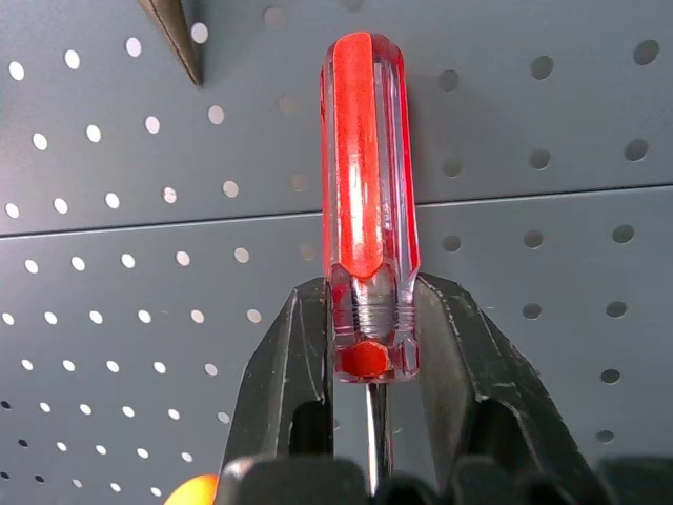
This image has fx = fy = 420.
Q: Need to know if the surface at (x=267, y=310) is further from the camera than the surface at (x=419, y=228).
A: Yes
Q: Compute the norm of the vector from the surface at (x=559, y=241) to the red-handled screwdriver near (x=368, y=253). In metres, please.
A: 0.067 m
